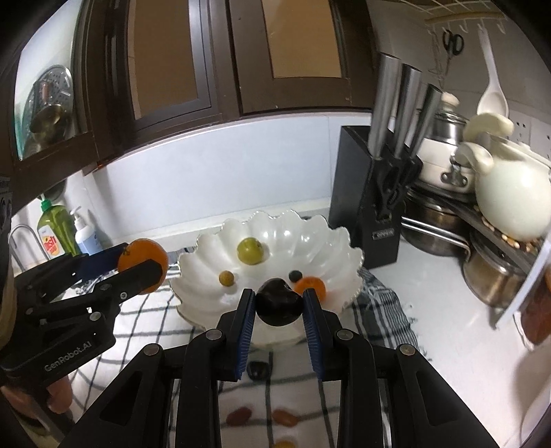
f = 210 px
Input: From where this photo was taken, how far away is the point at (411, 141)?
Output: 227 mm.
Input: From where this photo was taken, how far away is the point at (183, 278)?
Output: 304 mm.
Input: From where this photo was taken, how far away is the point at (264, 357)?
Output: 239 mm.
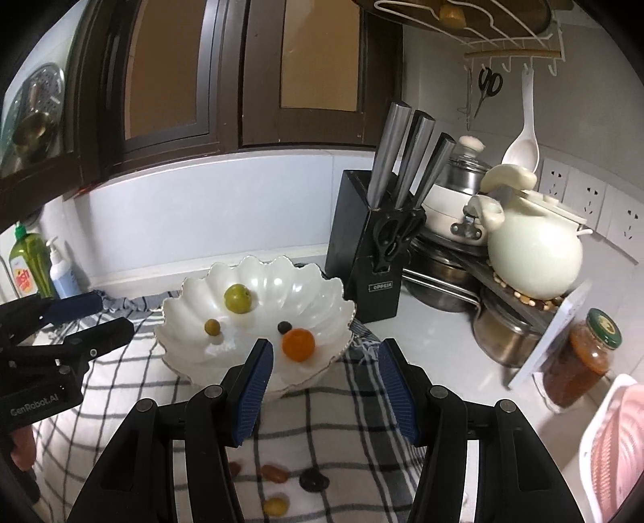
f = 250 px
Input: From where this photo was taken, how far away is the point at (459, 434)?
Output: 53 mm.
Input: From where this photo was taken, how far away is the point at (232, 341)?
Output: 351 mm.
Input: From where this photo was taken, how far away is the point at (305, 308)?
Output: 405 mm.
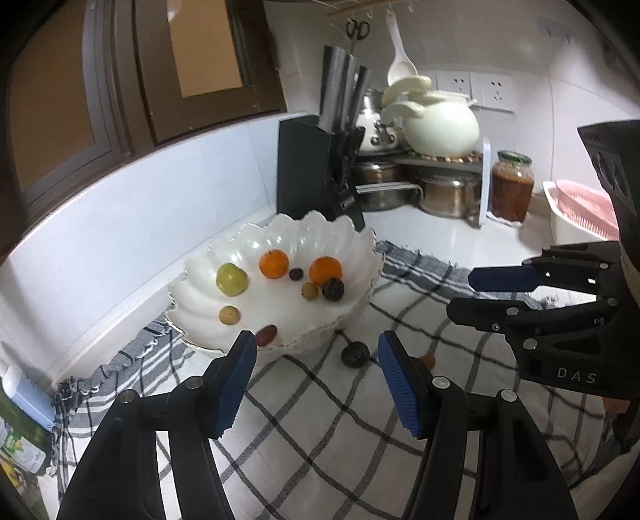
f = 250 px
Input: From where this photo was taken, how far away is the point at (416, 107)?
Output: 290 mm.
Input: From where this photo was taken, how far away is the point at (377, 337)?
Output: 263 mm.
Input: From where this photo was taken, how far away is the point at (481, 304)?
Output: 119 mm.
